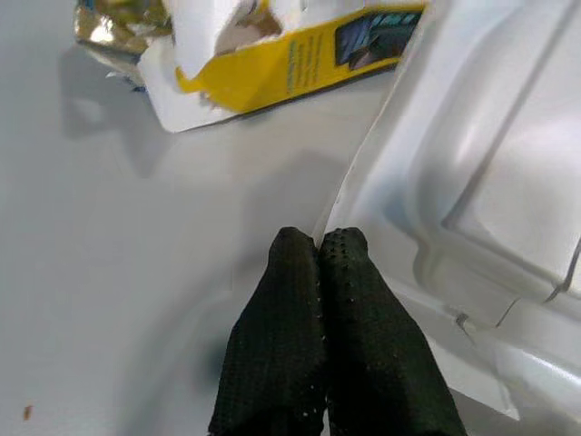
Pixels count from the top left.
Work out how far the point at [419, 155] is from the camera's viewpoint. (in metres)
Approx. 0.107 metres
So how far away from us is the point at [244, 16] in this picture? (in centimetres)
Approx. 11.9 centimetres
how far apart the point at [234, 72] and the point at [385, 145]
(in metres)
Approx. 0.062 metres
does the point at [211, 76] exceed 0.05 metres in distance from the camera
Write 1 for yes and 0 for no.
1
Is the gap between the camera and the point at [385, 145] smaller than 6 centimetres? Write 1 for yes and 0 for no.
0
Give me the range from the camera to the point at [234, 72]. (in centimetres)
Approx. 13.2 centimetres
